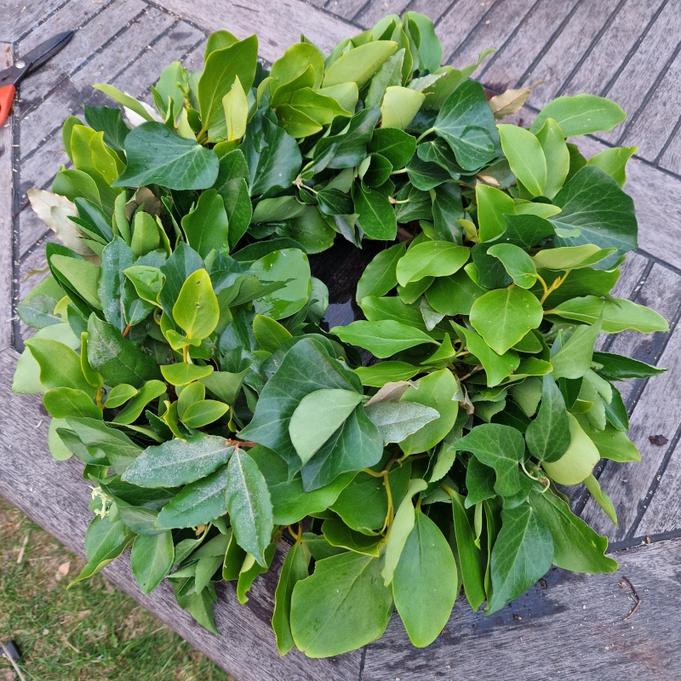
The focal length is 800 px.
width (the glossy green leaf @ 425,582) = 1.6 inches
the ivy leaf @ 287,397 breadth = 2.9 inches
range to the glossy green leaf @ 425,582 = 19.8 inches
